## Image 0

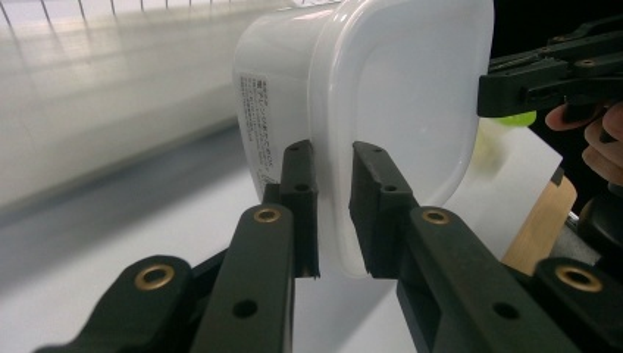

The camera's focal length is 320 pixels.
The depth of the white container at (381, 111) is 152 millimeters.
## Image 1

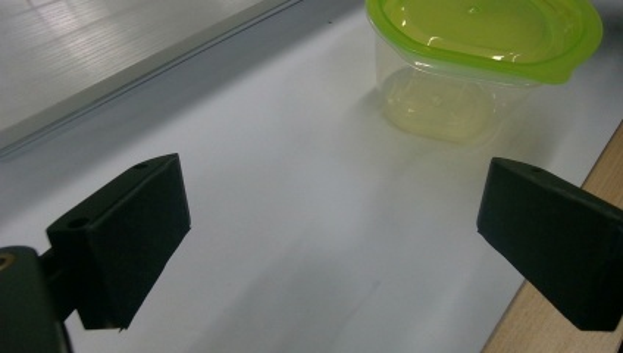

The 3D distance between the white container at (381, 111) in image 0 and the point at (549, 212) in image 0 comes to 337 millimeters.
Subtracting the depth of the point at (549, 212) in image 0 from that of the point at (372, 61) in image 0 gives -241 millimeters.
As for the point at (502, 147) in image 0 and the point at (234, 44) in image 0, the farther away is the point at (502, 147) in image 0.
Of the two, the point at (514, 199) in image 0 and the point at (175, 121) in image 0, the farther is the point at (514, 199) in image 0.
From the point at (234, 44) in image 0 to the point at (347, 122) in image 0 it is 252 millimeters.
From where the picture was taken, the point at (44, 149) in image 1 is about 181 millimeters away.
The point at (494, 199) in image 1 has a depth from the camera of 85 millimeters.
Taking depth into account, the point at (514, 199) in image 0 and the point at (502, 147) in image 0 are 85 millimeters apart.
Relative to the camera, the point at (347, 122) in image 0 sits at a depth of 114 millimeters.
